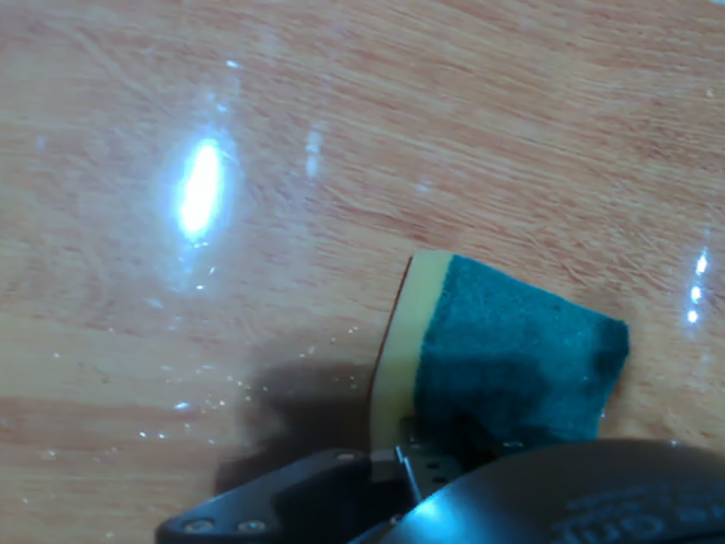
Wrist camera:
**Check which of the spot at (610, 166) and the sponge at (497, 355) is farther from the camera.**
The spot at (610, 166) is farther.

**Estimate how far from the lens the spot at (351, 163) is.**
About 24.4 cm.

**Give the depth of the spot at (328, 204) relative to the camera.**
The spot at (328, 204) sits about 24.2 cm away.

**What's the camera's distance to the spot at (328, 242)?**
The depth is 24.2 cm.

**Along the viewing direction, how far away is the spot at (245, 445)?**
23.6 cm, roughly.

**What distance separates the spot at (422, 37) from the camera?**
24.9 cm.

